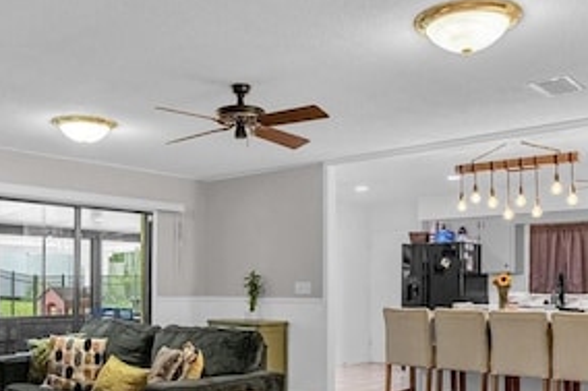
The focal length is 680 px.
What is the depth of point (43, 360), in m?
5.078
